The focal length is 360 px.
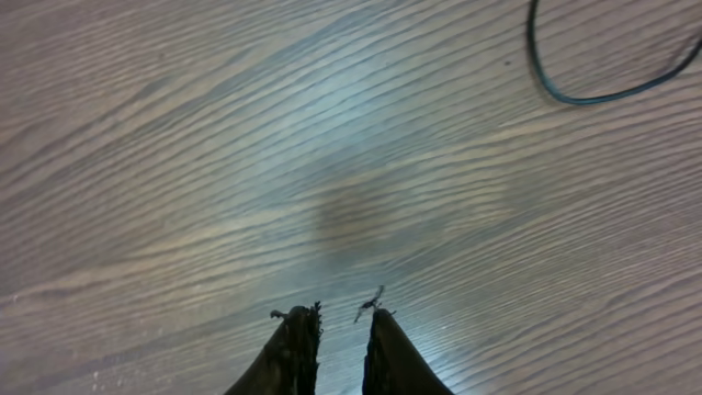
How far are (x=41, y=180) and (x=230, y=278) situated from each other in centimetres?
16.6

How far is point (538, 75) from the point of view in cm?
27.7

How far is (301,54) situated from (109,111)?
0.508 ft

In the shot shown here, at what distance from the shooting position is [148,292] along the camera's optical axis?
28.3 cm

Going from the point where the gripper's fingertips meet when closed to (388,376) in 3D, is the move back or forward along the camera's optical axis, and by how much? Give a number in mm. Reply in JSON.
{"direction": "back", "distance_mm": 29}

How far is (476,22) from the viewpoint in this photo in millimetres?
273

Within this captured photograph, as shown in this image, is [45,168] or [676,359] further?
[676,359]

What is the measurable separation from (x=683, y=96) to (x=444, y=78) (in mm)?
192

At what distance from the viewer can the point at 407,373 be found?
2.38 inches

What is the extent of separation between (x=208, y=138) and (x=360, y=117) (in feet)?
0.389

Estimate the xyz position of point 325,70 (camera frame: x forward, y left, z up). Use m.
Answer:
(0.274, 0.017, 0.096)

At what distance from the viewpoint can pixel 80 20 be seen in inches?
10.53

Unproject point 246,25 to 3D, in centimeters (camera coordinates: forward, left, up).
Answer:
(27.0, 7.7, 13.0)

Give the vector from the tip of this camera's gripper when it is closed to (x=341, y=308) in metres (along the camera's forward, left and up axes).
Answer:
(0.192, 0.005, -0.056)

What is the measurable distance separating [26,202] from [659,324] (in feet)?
1.710

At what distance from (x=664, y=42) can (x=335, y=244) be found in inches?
11.97

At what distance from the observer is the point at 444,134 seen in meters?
0.279

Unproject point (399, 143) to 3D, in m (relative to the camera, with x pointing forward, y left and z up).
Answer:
(0.279, -0.041, 0.041)

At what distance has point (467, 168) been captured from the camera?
281 millimetres

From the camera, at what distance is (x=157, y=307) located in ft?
0.932

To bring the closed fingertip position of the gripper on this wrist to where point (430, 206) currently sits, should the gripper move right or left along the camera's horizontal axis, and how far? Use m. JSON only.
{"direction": "right", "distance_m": 0.066}

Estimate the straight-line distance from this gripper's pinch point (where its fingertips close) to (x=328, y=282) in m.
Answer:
0.194

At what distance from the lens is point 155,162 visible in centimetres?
27.6
